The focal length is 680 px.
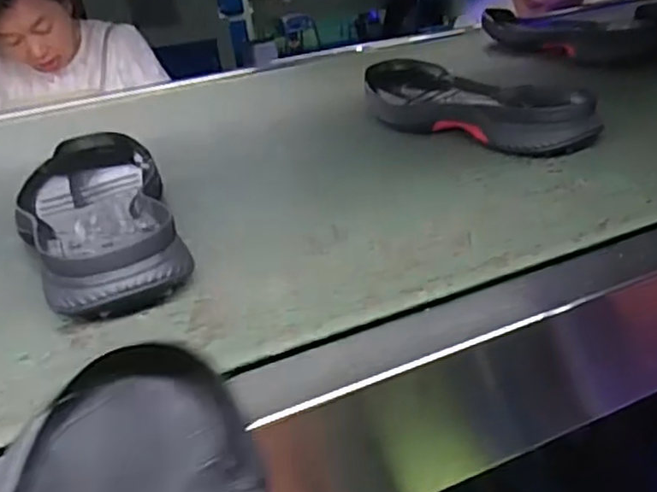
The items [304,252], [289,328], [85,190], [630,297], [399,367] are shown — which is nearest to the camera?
[399,367]

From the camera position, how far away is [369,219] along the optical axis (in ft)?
1.769

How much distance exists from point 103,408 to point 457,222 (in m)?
0.310

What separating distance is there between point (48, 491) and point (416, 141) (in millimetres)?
515

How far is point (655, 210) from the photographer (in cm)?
46.5

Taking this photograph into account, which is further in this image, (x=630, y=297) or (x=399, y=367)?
(x=630, y=297)

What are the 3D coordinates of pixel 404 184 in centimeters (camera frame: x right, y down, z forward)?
(6.7, -5.4, 59.9)

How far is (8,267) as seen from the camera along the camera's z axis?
1.718 feet

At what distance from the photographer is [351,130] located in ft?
2.402

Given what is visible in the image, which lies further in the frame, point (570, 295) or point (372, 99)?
point (372, 99)

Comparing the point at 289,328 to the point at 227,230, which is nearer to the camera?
the point at 289,328

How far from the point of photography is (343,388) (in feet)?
1.099

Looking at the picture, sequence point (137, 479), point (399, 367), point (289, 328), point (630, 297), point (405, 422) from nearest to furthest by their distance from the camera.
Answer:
point (137, 479) → point (399, 367) → point (289, 328) → point (405, 422) → point (630, 297)

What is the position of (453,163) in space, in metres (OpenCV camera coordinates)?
(0.116, -0.076, 0.620)

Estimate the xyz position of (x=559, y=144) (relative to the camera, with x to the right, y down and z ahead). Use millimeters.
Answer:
(200, -88, 576)

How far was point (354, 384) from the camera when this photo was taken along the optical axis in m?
0.337

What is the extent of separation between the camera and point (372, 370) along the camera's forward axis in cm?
34.4

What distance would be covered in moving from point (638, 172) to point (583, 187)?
5.2 cm

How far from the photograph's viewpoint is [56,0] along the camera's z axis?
137.6 centimetres

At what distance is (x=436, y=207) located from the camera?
53.9 centimetres

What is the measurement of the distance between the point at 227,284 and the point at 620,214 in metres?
0.279

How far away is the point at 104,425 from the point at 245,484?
0.205 ft

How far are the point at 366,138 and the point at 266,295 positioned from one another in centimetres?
31.4
